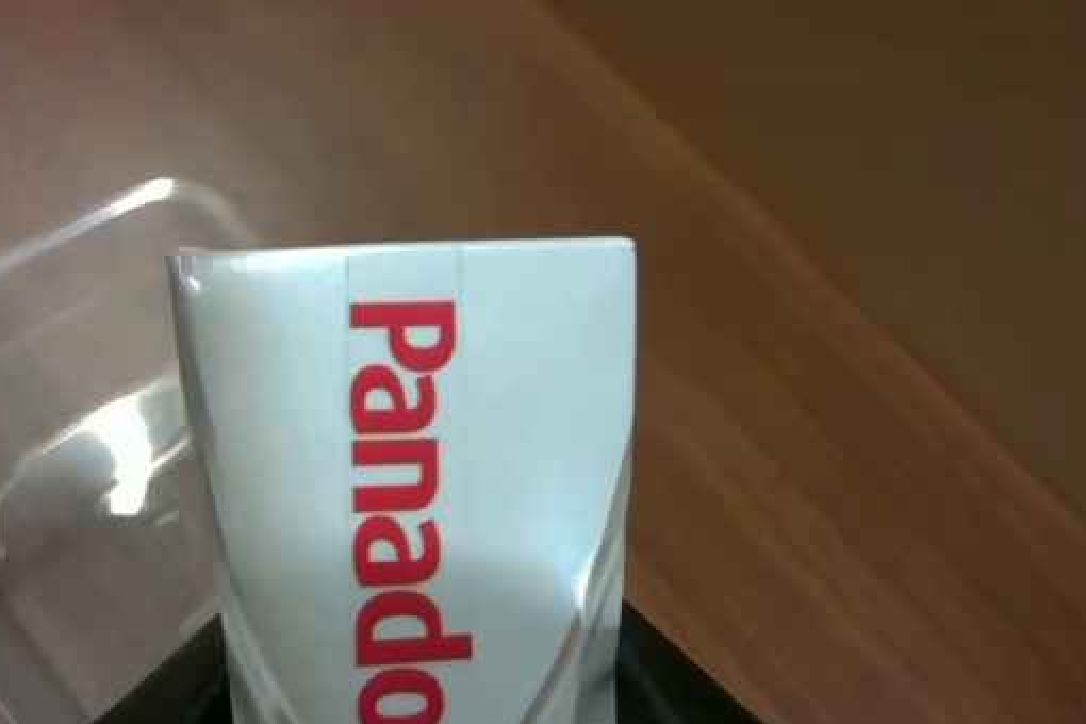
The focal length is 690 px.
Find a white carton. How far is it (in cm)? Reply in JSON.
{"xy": [412, 373], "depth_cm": 6.9}
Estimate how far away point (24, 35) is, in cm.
34.6
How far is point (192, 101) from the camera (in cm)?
35.6
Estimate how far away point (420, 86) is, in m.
0.406
